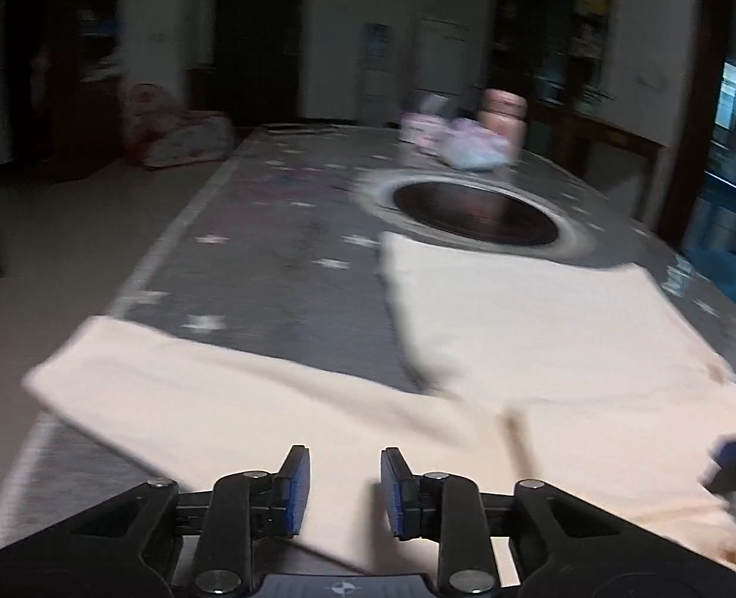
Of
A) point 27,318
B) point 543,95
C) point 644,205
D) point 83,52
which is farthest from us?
point 543,95

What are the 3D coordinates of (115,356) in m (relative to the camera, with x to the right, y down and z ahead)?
(-0.147, 0.031, 0.222)

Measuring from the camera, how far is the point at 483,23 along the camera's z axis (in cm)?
418.3

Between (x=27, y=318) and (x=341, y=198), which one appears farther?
(x=27, y=318)

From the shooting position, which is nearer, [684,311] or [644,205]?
[684,311]

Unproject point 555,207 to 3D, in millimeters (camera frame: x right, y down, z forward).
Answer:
(292, -148, 629)

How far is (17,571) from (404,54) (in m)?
5.153

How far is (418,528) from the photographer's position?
9.9 cm

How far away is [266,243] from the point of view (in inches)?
15.40

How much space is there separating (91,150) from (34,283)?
2118mm

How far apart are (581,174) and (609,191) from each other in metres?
0.370

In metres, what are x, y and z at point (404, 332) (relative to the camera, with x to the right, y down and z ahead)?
(0.024, 0.022, 0.279)

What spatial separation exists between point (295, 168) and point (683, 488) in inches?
24.43

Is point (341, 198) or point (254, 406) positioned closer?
point (254, 406)

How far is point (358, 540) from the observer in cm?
15.4

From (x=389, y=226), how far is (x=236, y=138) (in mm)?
3935

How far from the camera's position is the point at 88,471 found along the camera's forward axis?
165mm

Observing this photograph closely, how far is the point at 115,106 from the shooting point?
10.577 feet

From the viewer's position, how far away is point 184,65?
3.565 m

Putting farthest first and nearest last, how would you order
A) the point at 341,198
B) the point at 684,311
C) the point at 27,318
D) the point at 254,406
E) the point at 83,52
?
the point at 83,52, the point at 27,318, the point at 341,198, the point at 684,311, the point at 254,406

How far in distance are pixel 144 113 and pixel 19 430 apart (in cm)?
350.6

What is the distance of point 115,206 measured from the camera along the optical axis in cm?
236.1

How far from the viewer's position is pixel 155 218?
2187mm
